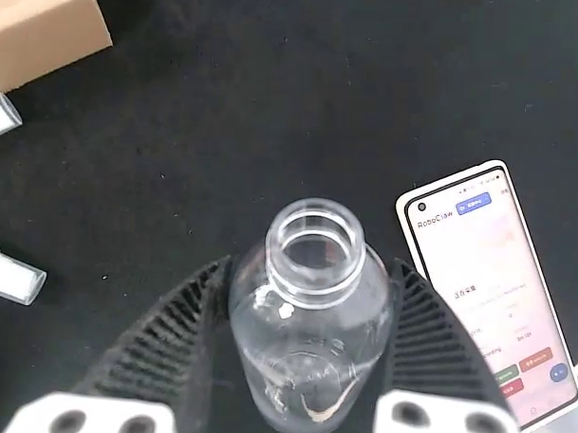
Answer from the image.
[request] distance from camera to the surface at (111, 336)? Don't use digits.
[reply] twenty-two centimetres
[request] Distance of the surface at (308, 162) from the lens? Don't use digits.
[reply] twenty-four centimetres
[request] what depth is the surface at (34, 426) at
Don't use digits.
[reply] seven centimetres
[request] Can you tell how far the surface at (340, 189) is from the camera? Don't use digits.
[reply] twenty-four centimetres
